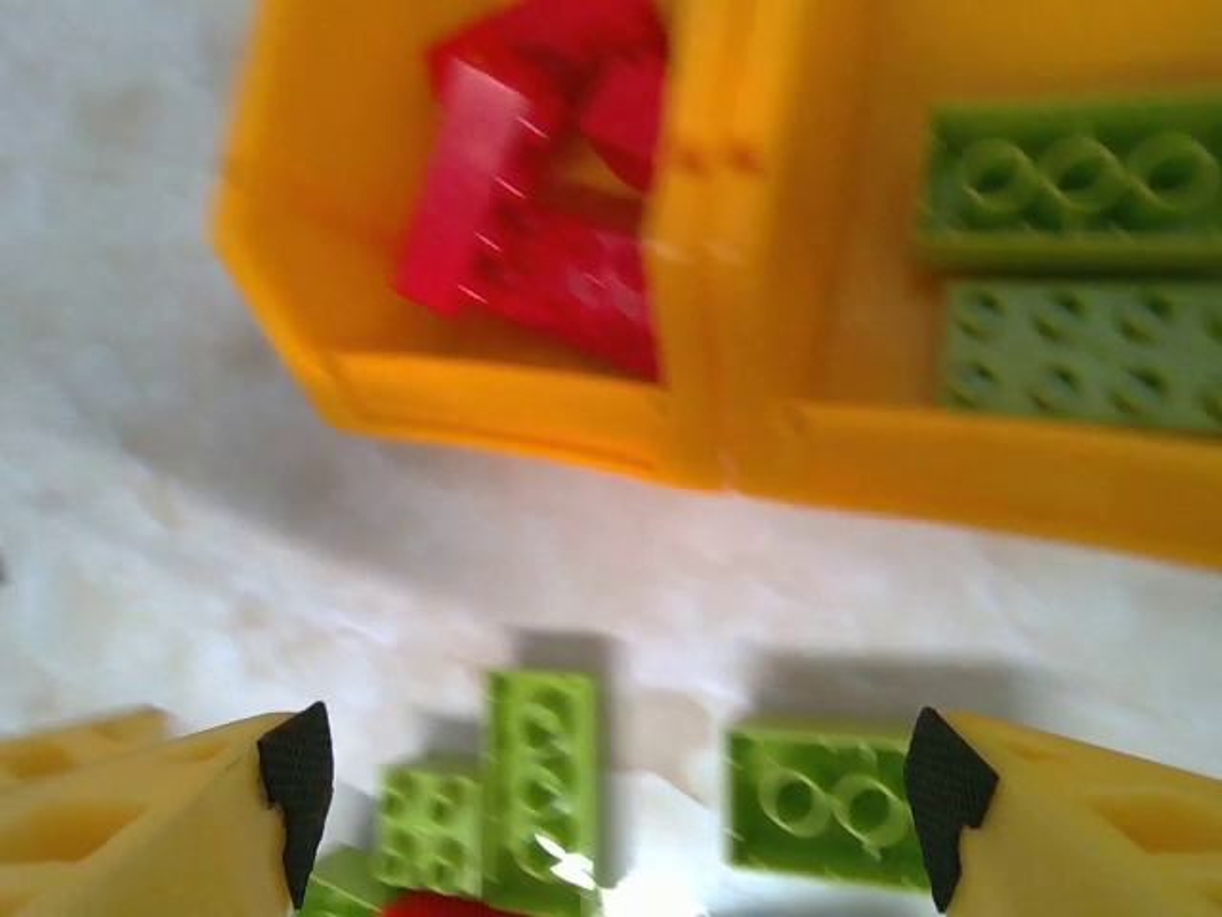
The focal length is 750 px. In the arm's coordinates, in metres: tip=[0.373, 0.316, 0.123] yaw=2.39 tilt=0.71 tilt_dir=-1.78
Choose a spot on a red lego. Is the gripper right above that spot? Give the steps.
Red lego: pixel (621, 119)
Where the gripper would land: (785, 657)
Error right in the picture ≈ -0.029 m
Error up in the picture ≈ 0.135 m
Picture right, in the arm's axes = (cos(yaw), sin(yaw)) = (cos(2.39), sin(2.39)) = (-0.731, 0.683)
Picture up, in the arm's axes = (-sin(yaw), cos(yaw)) = (-0.683, -0.731)
Move = error right × picture right + error up × picture up = -0.029 × (-0.731, 0.683) + 0.135 × (-0.683, -0.731) = (-0.071, -0.118) m
Goal = tip + move = (0.373, 0.316) + (-0.071, -0.118) = (0.302, 0.198) m
Distance to move = √((-0.071)² + (-0.118)²) = 0.138 m
Lined up (within 0.02 m)? 0.138 ≥ 0.02, so no
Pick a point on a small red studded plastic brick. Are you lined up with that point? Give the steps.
Small red studded plastic brick: pixel (569, 37)
Where the gripper would land: (785, 657)
Error right in the picture ≈ -0.042 m
Error up in the picture ≈ 0.159 m
Picture right, in the arm's axes = (cos(yaw), sin(yaw)) = (cos(2.39), sin(2.39)) = (-0.731, 0.683)
Picture up, in the arm's axes = (-sin(yaw), cos(yaw)) = (-0.683, -0.731)
Move = error right × picture right + error up × picture up = -0.042 × (-0.731, 0.683) + 0.159 × (-0.683, -0.731) = (-0.078, -0.145) m
Goal = tip + move = (0.373, 0.316) + (-0.078, -0.145) = (0.295, 0.171) m
Distance to move = √((-0.078)² + (-0.145)²) = 0.165 m
Lined up (within 0.02 m)? 0.165 ≥ 0.02, so no
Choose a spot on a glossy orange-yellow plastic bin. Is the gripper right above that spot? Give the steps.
Glossy orange-yellow plastic bin: pixel (799, 323)
Where the gripper would land: (785, 657)
Error right in the picture ≈ 0.013 m
Error up in the picture ≈ 0.075 m
Picture right, in the arm's axes = (cos(yaw), sin(yaw)) = (cos(2.39), sin(2.39)) = (-0.731, 0.683)
Picture up, in the arm's axes = (-sin(yaw), cos(yaw)) = (-0.683, -0.731)
Move = error right × picture right + error up × picture up = 0.013 × (-0.731, 0.683) + 0.075 × (-0.683, -0.731) = (-0.061, -0.046) m
Goal = tip + move = (0.373, 0.316) + (-0.061, -0.046) = (0.312, 0.270) m
Distance to move = √((-0.061)² + (-0.046)²) = 0.076 m
Lined up (within 0.02 m)? 0.076 ≥ 0.02, so no
